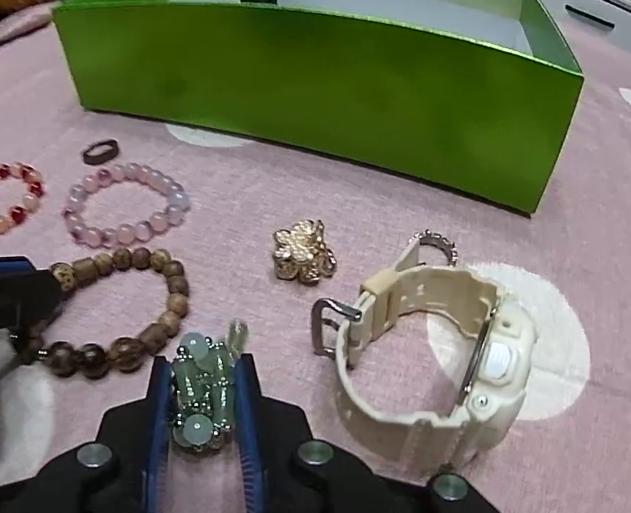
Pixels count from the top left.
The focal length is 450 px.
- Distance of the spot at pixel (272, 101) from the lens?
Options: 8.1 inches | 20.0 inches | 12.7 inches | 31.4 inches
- 8.1 inches
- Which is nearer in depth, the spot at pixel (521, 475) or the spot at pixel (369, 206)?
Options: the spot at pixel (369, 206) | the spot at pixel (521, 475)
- the spot at pixel (521, 475)
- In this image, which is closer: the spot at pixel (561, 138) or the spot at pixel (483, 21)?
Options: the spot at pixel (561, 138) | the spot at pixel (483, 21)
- the spot at pixel (561, 138)
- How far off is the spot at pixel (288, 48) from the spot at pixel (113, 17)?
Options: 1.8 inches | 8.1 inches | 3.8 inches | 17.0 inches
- 3.8 inches
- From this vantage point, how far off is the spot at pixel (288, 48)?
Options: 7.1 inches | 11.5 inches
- 7.1 inches
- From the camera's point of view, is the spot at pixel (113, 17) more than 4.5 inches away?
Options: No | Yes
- Yes
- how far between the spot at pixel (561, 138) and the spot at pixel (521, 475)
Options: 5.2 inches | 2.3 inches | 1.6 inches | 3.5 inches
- 5.2 inches
